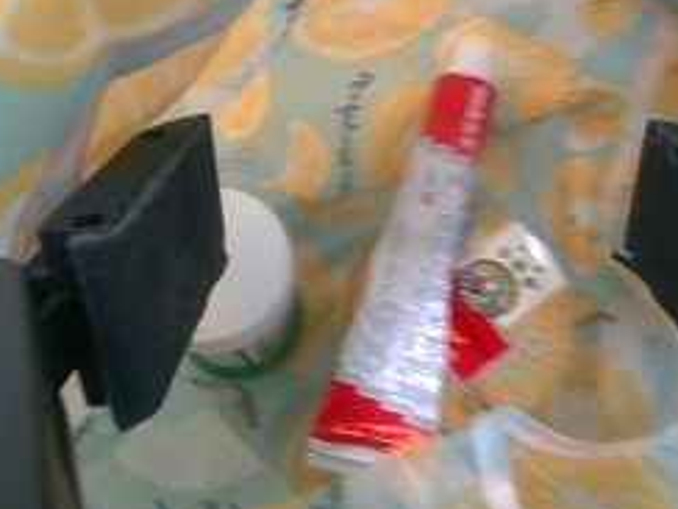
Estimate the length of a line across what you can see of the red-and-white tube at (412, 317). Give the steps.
Real span ≈ 11.6 cm
Edges: (362, 461), (494, 86)
Apparent span = √((494 − 362)² + (461 − 86)²) = 398 px
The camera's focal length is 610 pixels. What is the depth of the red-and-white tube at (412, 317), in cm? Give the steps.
Distance from the camera = focal length × real span ÷ apparent span = 610 × 11.6 ÷ 398 = 17.8 cm
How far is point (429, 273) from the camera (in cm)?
16.8
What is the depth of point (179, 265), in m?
0.093
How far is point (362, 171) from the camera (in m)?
0.205
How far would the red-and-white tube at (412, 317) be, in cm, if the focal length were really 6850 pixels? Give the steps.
Distance from the camera = focal length × real span ÷ apparent span = 6850 × 11.6 ÷ 398 = 199.6 cm
